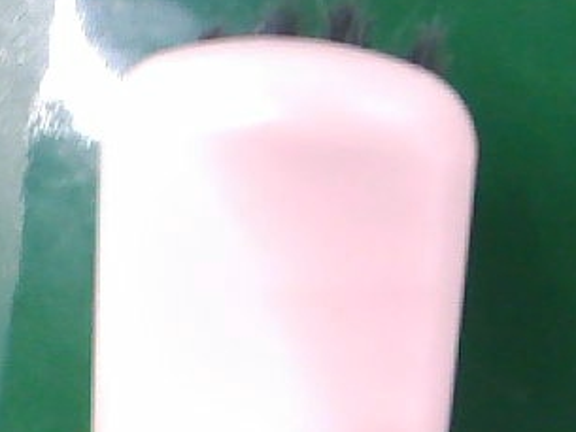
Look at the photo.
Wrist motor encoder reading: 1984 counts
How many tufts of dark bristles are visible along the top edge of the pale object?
Four tufts of dark bristles are visible.
What is the depth value of the spot at pixel (214,291)?
9.6 cm
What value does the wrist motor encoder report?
The wrist motor encoder reports 1984 counts.
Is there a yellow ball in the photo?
No, there is not.
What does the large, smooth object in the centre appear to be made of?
It appears to be plastic.
How far from the spot at pixel (214,291) is the spot at (274,346)?
0.8 cm
Can you tell how far the spot at (274,346) is from the camera?
9.6 cm
